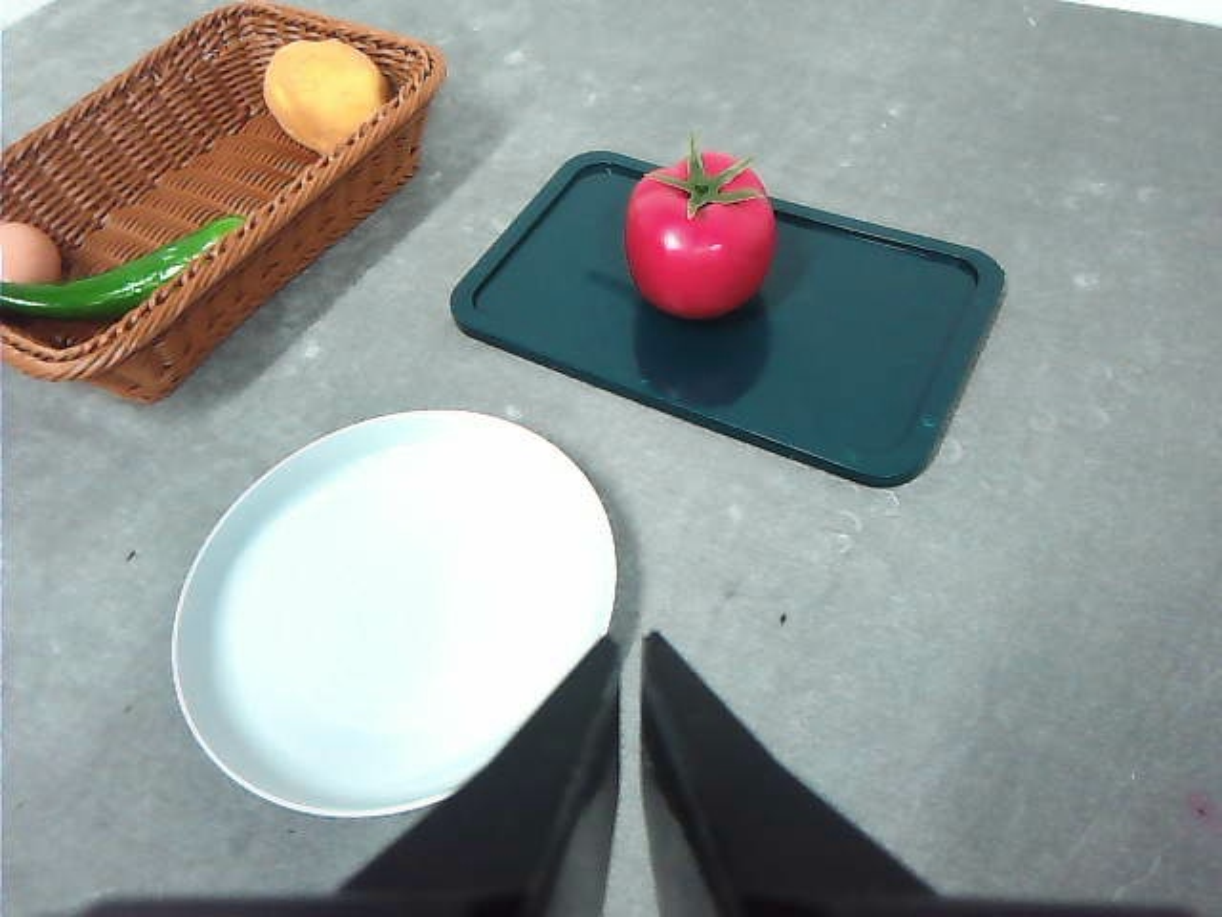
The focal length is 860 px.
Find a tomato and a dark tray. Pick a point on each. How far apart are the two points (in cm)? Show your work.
Tomato: pixel (699, 241), depth ≈ 40.5 cm
Dark tray: pixel (877, 363), depth ≈ 43.1 cm
Difference across the image ≈ 10.6 cm
Depth difference = 43.1 - 40.5 = 2.6 cm
Total distance = √(difference across the image² + depth difference²) = √(10.6² + 2.6²) = 10.9 cm
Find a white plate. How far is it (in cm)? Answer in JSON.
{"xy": [392, 602], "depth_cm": 37.3}
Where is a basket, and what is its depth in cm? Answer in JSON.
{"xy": [189, 191], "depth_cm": 54.8}
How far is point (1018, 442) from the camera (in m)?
0.403
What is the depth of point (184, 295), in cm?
41.4
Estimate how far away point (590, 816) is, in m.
0.091
